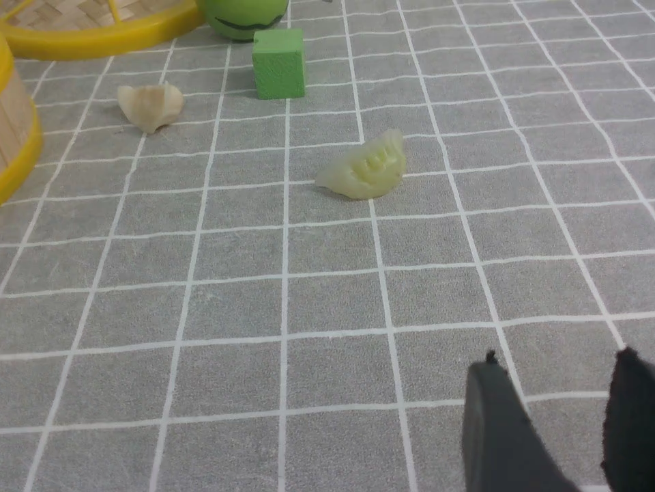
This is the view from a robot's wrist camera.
is there a yellow-green dumpling here
Answer yes or no.
yes
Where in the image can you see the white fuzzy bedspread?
There isn't a white fuzzy bedspread in this view.
Quick one: the surface at (262, 102) or the surface at (503, 378), which is farther out from the camera?
The surface at (262, 102) is the farther one.
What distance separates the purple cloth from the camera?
I can't tell, because I don't see any purple cloth.
